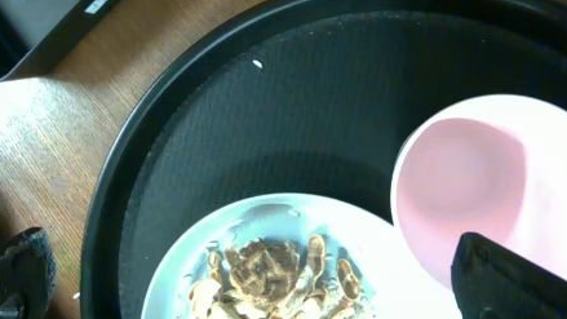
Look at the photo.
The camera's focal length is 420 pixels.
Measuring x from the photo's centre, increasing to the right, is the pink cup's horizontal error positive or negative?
Positive.
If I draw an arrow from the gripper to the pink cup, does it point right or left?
Right.
